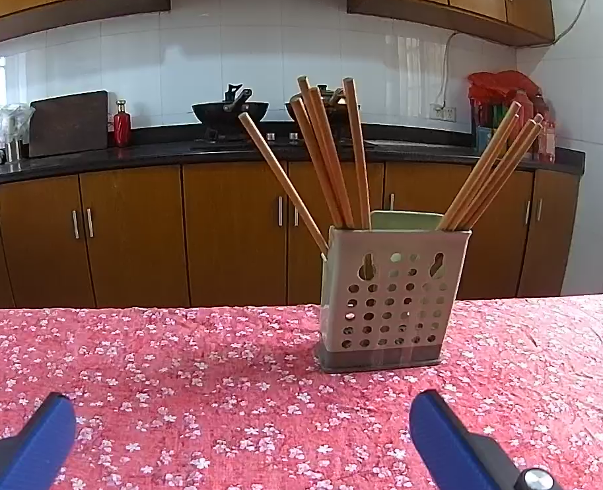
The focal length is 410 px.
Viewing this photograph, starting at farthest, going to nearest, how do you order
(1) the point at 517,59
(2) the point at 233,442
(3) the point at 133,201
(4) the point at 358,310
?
(1) the point at 517,59
(3) the point at 133,201
(4) the point at 358,310
(2) the point at 233,442

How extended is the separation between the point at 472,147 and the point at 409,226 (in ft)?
6.455

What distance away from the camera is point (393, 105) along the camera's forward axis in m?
2.034

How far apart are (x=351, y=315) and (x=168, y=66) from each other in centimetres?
180.4

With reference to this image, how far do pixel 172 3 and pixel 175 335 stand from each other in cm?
186.2

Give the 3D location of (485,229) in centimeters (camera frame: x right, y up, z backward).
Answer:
(82.7, 8.4, -169.4)

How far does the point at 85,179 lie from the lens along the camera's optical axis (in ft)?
4.250

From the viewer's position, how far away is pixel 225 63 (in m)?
1.812

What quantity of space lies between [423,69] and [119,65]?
156.7 cm

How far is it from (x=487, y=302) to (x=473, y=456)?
0.526m

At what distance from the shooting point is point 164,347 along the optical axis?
401 mm

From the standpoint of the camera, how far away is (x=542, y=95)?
76.79 inches

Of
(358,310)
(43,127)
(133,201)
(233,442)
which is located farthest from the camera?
(43,127)

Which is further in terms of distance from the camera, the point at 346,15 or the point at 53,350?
the point at 346,15

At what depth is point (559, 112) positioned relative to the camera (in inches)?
72.36

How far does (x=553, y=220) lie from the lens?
1.765 meters

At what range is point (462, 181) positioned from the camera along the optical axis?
1608 mm

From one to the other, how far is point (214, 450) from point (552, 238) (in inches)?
80.89

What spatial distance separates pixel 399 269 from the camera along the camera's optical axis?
1.154 feet

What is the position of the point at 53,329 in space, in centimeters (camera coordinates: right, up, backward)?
(-29.4, -9.8, -41.3)

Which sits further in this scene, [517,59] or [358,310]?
[517,59]

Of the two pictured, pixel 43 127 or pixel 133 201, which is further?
pixel 43 127

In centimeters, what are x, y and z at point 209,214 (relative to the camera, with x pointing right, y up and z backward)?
(-32.8, 11.1, -143.6)
